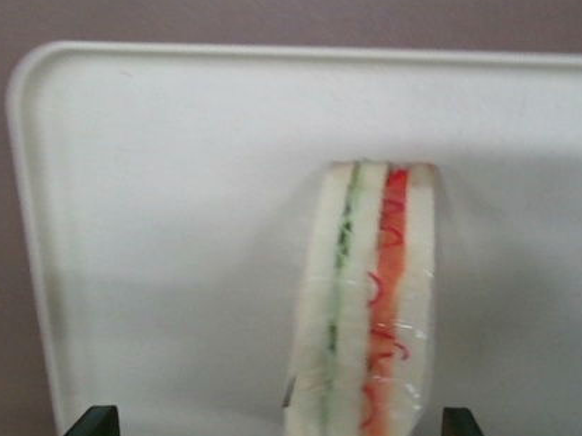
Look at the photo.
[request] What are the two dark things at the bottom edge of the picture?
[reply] The gripper's fingertips
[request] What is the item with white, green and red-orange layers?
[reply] It is a sandwich wrapped in clear plastic.
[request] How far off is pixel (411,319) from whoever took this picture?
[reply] about 16.9 cm
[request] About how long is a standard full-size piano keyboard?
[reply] A standard full-size piano keyboard is about 1.2 metres long.
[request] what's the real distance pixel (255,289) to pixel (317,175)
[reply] about 6.7 cm
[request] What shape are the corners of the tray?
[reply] Rounded
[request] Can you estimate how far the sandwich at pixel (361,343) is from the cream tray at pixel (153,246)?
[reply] about 14.5 cm
